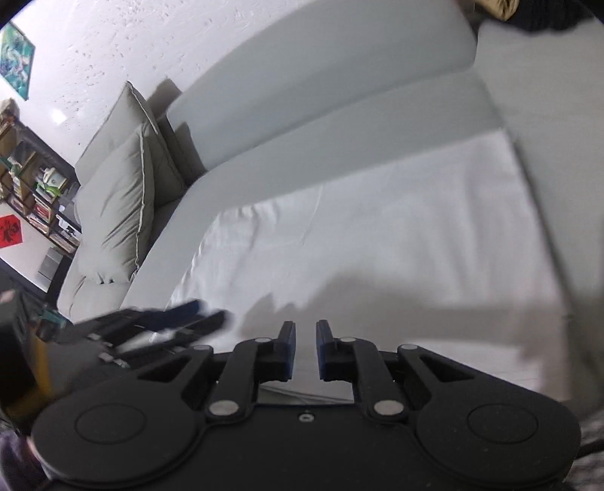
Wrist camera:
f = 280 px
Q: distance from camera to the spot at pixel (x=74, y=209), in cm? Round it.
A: 128 centimeters.
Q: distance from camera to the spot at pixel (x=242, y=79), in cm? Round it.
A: 57 centimeters.
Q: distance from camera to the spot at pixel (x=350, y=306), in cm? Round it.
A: 22 centimeters.
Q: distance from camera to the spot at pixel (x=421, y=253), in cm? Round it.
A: 22 centimeters.
